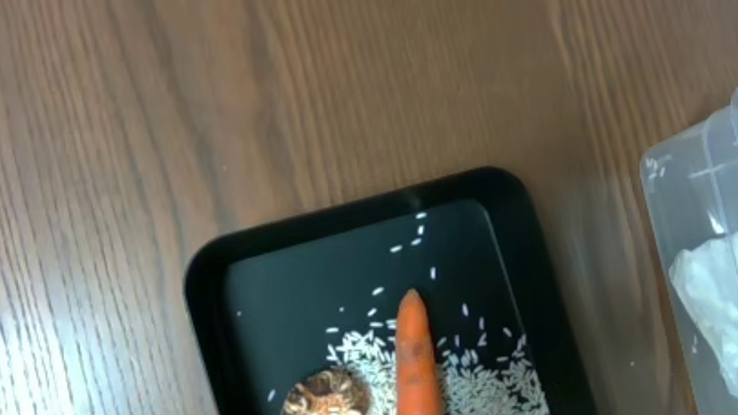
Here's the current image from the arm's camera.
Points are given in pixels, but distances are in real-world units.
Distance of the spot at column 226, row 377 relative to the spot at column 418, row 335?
0.104 m
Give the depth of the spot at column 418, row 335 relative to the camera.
0.319 m
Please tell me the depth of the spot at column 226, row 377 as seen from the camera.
0.309 m
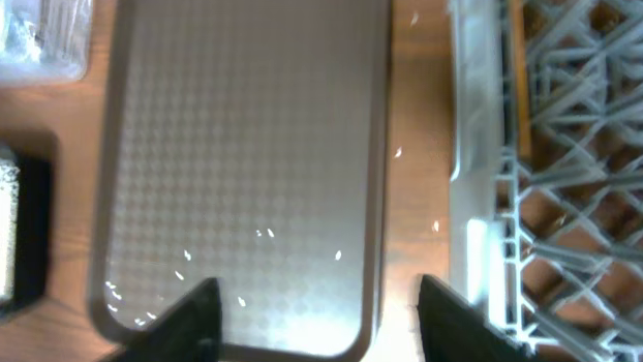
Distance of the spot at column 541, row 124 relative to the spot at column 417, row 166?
0.102 m
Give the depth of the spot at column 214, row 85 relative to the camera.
0.349 m
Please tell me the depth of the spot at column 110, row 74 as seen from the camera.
0.379 m
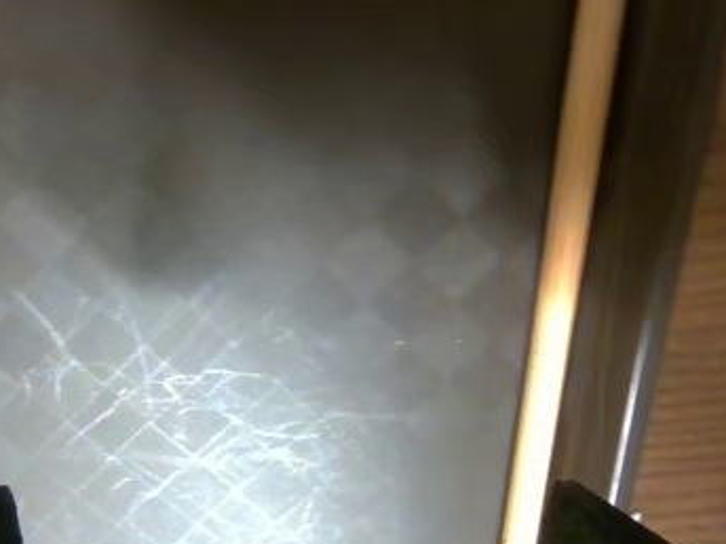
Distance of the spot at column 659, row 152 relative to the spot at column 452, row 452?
0.074 m
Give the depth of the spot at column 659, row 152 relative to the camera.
0.140 m
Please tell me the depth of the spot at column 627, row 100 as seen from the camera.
0.136 m
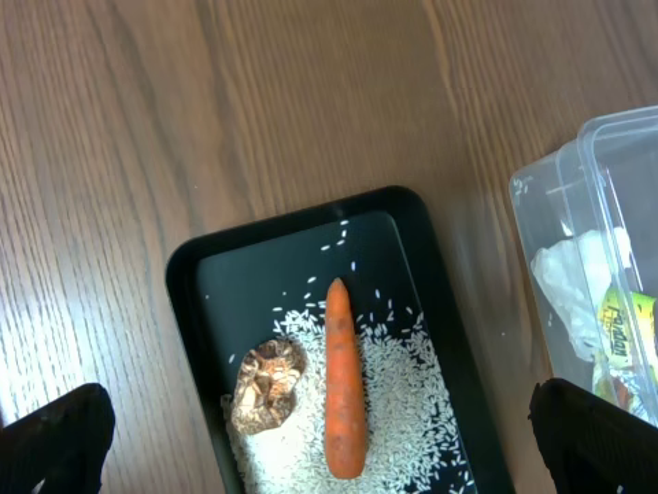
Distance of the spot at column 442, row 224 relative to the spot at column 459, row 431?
0.165 m
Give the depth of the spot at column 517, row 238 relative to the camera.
0.386 m
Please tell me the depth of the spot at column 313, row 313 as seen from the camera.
0.331 m
